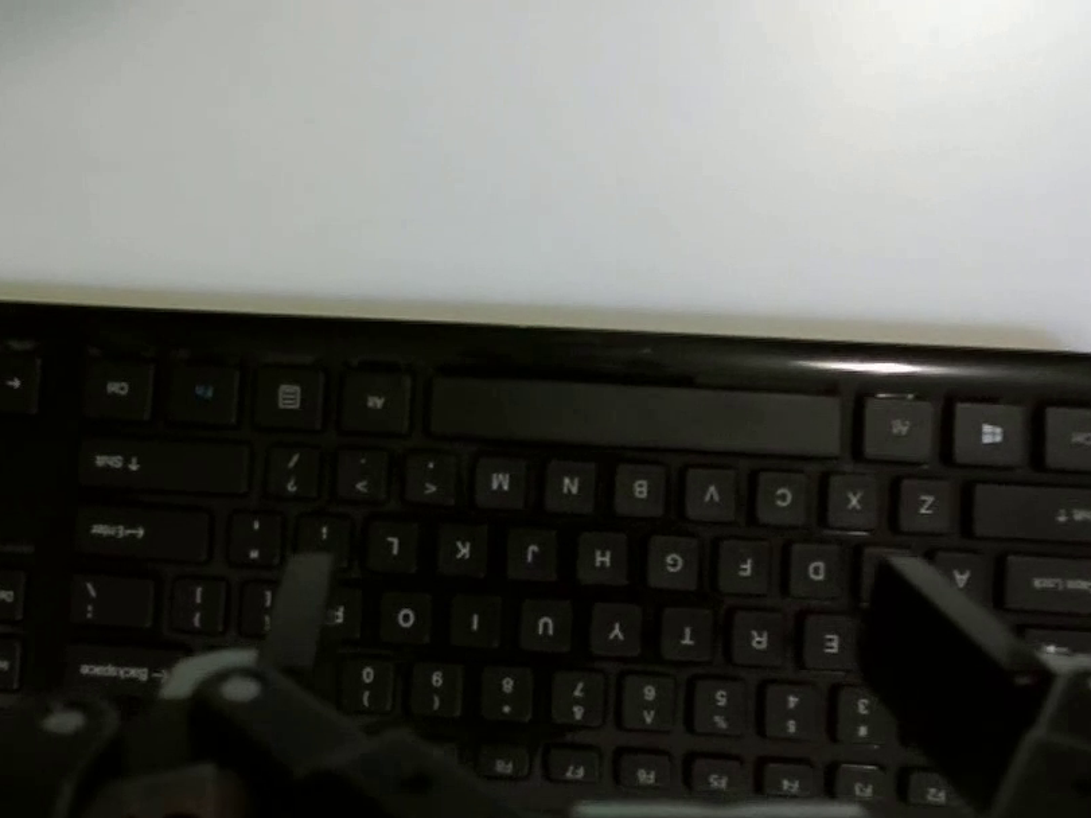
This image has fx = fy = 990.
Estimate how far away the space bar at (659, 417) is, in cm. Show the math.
Real size ≈ 11.0 cm
Opposite edges: (431, 405), (840, 428)
Size in the image = √((840 - 431)² + (428 - 405)²) = 410 px
Depth = focal length × real size / size in the image = 990 × 11.0 / 410 = 26.6 cm
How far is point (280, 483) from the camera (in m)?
0.272
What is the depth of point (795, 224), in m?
0.281
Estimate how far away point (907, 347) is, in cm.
27.0
